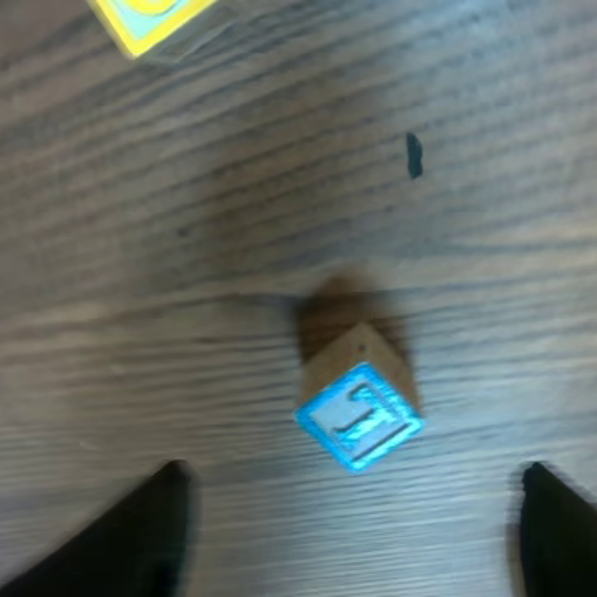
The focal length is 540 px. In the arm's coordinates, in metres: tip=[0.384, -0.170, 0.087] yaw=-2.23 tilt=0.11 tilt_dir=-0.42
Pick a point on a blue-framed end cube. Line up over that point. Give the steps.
Blue-framed end cube: pixel (362, 420)
Where the gripper would land: (352, 306)
Gap right in the picture ≈ 0.004 m
Gap up in the picture ≈ -0.026 m
Picture right, in the arm's axes = (cos(yaw), sin(yaw)) = (cos(-2.23), sin(-2.23)) = (-0.612, -0.790)
Picture up, in the arm's axes = (-sin(yaw), cos(yaw)) = (0.790, -0.612)
Move = gap right × picture right + gap up × picture up = 0.004 × (-0.612, -0.790) + (-0.026) × (0.790, -0.612) = (-0.023, 0.013) m
Target = tip + move = (0.384, -0.170) + (-0.023, 0.013) = (0.361, -0.157) m
Length of the move = √((-0.023)² + 0.013²) = 0.026 m
Lined up already (within 0.02 m)? 0.026 ≥ 0.02, so no
